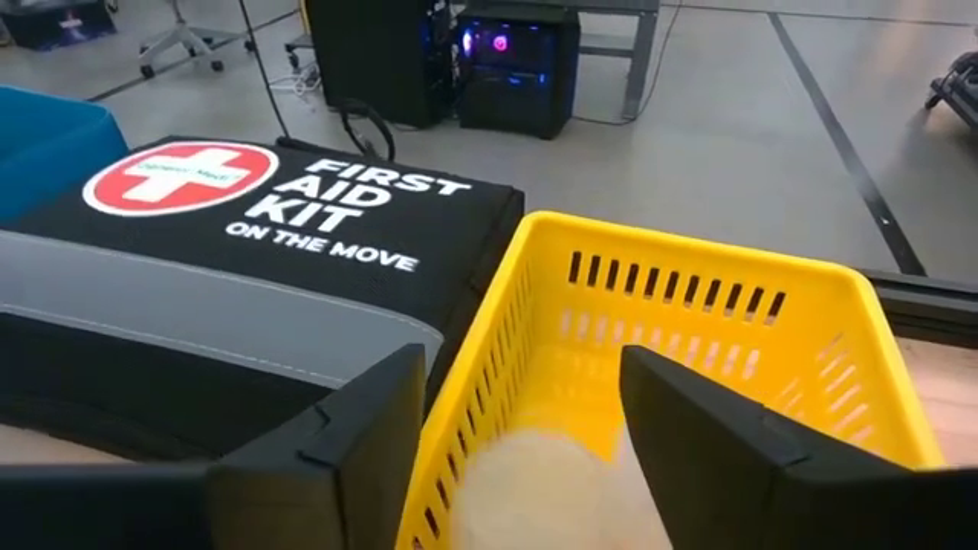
Question: Based on the wrist camera, what up or down move of the end effector aligns it with the black first-aid kit @ x=231, y=262? I need it in inches. Answer in JSON. Positive means down.
Answer: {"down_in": -0.3}

Question: The black first-aid kit @ x=231, y=262 sits on which side of the fingers, left or right? Answer in JSON.
Answer: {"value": "left"}

Question: Teleop check — nudging the hand 2 inches forward, would it still be short of the yellow basket @ x=688, y=352? Answer in JSON.
Answer: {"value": true}

Question: How far away along the pointing direction is the black first-aid kit @ x=231, y=262 from the gripper fingertips? I need it in inches. Answer in JSON.
Answer: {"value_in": 1.7}

